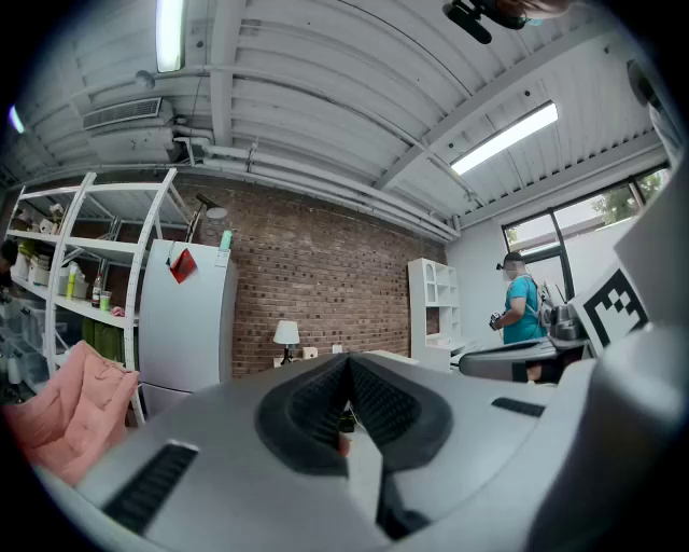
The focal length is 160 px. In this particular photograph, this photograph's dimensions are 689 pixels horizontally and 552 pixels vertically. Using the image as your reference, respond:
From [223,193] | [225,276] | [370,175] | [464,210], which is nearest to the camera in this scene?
[225,276]

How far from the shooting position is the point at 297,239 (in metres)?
1.595

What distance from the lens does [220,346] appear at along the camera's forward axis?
2.381ft

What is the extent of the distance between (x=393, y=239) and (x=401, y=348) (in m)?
1.494

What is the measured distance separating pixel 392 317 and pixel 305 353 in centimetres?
116.2

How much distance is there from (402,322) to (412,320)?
147 millimetres

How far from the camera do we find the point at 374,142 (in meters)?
1.353

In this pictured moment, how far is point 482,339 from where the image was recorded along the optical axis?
6.712 feet

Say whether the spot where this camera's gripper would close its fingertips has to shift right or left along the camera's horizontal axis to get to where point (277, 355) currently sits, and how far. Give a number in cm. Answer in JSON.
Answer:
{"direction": "left", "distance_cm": 63.0}

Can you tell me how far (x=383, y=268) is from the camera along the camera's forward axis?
2048 mm

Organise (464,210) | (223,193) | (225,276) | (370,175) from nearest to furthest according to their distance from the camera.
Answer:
1. (225,276)
2. (223,193)
3. (370,175)
4. (464,210)

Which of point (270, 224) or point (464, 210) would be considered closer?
point (270, 224)

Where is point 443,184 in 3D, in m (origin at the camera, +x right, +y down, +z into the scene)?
(1.312, -1.235, 1.830)

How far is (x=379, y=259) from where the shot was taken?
80.49 inches

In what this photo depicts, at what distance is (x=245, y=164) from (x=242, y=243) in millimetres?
751

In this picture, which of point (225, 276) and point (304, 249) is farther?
point (304, 249)

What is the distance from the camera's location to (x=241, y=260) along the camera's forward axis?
1320mm

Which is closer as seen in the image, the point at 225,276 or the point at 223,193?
the point at 225,276

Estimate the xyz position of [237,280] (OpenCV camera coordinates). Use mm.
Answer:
(-945, 40, 1261)

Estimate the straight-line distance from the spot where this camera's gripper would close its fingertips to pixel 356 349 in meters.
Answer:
1.749

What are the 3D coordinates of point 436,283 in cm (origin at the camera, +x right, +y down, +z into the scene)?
(123.4, 9.3, 203.9)

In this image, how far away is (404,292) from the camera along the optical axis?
2.148 meters

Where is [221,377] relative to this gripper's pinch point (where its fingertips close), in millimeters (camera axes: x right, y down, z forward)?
(-721, 529, 593)

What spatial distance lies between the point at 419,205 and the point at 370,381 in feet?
9.072

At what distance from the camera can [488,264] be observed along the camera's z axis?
2.126 metres

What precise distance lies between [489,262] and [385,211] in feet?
6.223

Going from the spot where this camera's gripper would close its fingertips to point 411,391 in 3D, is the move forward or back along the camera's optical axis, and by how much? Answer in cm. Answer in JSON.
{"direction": "back", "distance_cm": 5.2}
